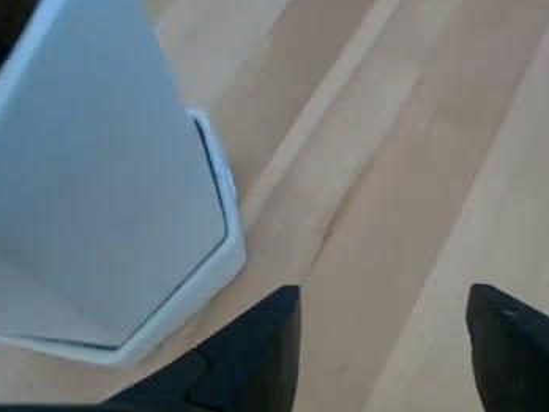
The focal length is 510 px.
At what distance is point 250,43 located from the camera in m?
0.294

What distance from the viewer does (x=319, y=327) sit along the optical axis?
21.1 centimetres

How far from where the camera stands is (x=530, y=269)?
7.79 inches

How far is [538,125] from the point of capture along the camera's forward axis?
226mm

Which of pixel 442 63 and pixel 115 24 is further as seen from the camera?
pixel 442 63

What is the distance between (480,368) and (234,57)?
236mm

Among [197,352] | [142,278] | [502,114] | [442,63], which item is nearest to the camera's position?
[197,352]

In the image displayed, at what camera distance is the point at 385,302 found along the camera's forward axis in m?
0.208

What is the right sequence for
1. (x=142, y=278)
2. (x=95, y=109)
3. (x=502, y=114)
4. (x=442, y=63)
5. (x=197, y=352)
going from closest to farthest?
(x=197, y=352) < (x=95, y=109) < (x=142, y=278) < (x=502, y=114) < (x=442, y=63)

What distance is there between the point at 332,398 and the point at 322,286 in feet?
0.152

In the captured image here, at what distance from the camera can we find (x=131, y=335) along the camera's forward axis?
8.06 inches

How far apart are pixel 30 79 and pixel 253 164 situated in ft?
0.482

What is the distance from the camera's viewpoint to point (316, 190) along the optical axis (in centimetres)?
24.0

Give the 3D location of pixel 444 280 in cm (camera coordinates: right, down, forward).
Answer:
(7.1, 3.1, 20.6)

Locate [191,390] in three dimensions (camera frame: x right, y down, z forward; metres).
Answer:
(-0.010, 0.023, 0.064)

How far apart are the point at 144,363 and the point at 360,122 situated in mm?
148

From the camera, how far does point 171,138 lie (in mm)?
171

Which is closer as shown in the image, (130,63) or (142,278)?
(130,63)

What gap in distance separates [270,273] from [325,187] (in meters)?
0.048

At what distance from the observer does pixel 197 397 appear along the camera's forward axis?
62 mm

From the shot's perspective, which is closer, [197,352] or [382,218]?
[197,352]

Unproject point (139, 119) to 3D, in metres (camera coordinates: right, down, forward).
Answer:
(-0.038, -0.025, 0.154)

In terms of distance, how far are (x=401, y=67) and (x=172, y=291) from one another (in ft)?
0.520
